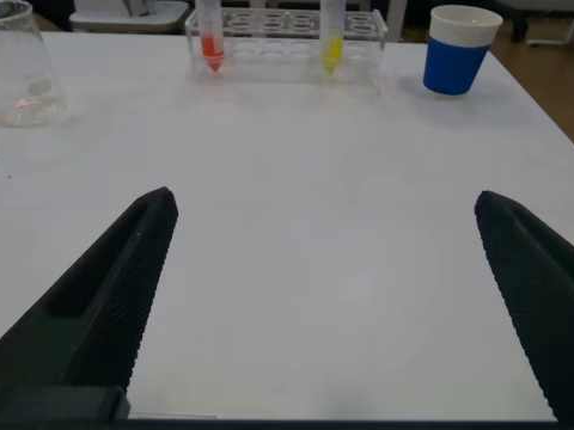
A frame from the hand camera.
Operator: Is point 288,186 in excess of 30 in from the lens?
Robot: no
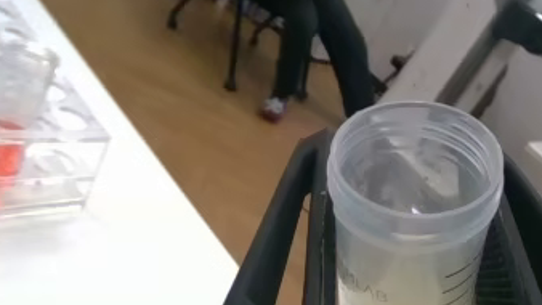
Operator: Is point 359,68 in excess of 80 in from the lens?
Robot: yes
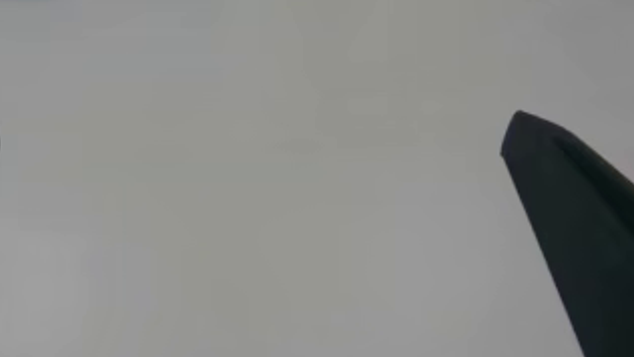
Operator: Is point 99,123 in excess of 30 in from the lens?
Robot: no
